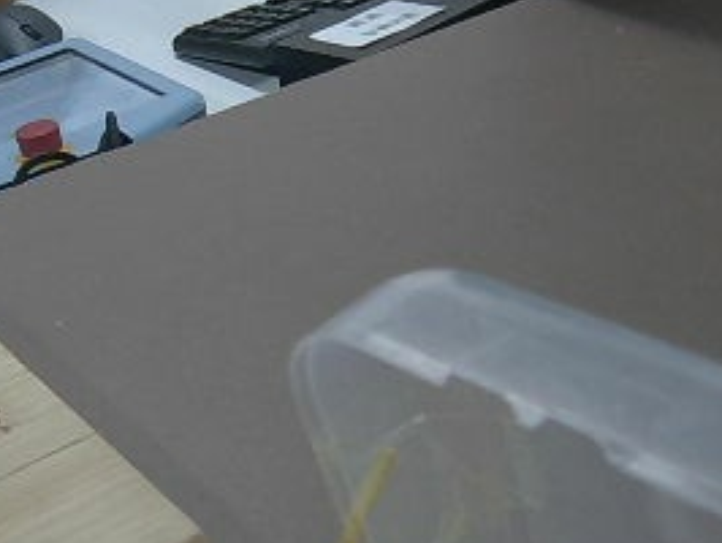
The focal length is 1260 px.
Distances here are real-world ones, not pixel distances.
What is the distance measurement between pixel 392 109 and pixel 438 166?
0.251ft

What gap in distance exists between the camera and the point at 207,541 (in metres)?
0.328

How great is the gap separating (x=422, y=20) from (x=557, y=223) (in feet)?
1.247

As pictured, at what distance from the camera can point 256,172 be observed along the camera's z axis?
569 mm

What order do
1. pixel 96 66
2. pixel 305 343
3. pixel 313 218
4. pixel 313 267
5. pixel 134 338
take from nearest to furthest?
pixel 305 343, pixel 134 338, pixel 313 267, pixel 313 218, pixel 96 66

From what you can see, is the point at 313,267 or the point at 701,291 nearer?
the point at 701,291

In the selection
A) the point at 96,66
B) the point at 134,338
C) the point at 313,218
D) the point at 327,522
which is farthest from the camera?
the point at 96,66

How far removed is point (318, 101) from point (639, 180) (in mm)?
184

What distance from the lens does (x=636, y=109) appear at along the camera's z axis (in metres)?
0.578

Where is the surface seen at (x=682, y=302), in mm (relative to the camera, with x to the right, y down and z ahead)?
(107, 11, 431)

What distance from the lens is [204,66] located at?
1.017m

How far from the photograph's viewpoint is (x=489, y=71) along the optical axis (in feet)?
2.117

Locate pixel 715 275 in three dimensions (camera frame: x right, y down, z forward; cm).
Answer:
(12.0, 0.2, 44.3)

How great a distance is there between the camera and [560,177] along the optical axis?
52.8cm

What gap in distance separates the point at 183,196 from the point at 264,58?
16.51 inches

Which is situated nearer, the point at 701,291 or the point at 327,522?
the point at 327,522

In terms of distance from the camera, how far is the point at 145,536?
328 millimetres

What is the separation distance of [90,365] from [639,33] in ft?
1.175

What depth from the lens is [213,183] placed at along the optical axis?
566 millimetres

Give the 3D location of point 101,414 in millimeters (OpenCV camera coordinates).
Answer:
(-86, 47, 410)

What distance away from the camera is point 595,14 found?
2.292 feet

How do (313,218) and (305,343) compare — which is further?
(313,218)

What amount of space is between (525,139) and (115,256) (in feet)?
0.610
